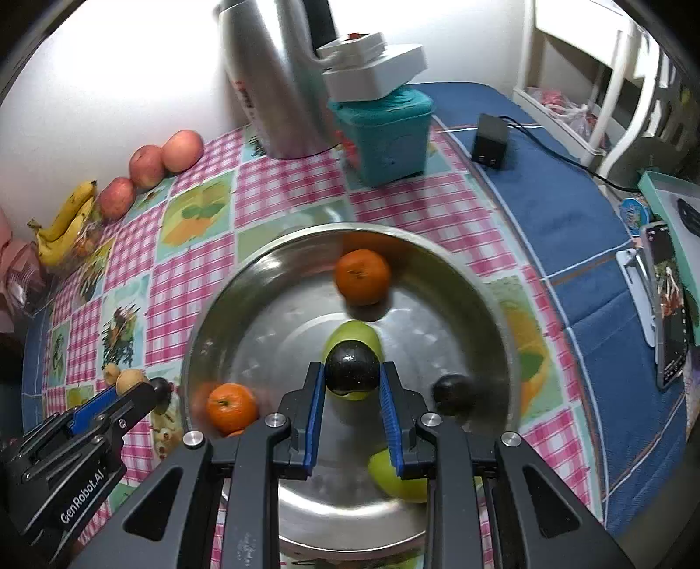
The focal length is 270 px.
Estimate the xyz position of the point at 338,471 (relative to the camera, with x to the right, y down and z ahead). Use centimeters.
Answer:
(-0.7, 11.8, 15.9)

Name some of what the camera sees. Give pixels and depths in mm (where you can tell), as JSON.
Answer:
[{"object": "phone", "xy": [669, 306]}, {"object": "black adapter", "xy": [490, 142], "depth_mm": 215}, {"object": "dark round fruit", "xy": [352, 367], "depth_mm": 116}, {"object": "steel bowl", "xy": [262, 315], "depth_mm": 210}]

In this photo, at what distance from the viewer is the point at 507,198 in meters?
0.224

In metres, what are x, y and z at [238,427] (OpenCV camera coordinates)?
(-0.076, 0.087, 0.159)

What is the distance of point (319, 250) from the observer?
7.98 inches

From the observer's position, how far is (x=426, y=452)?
66 mm

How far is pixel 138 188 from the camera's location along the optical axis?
0.342 meters

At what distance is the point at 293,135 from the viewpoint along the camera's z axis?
0.262 m

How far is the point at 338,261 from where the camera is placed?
0.621 feet

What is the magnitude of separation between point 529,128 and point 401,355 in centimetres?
38.1

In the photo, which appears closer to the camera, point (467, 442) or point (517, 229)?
point (467, 442)

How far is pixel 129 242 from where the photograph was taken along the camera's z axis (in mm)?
291

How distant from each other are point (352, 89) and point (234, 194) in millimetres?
186

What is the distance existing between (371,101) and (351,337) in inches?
7.36

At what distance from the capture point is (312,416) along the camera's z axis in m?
0.080

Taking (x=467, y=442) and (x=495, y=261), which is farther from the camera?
(x=495, y=261)

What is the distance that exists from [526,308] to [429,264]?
91 millimetres

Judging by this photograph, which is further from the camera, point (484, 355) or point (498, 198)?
point (498, 198)
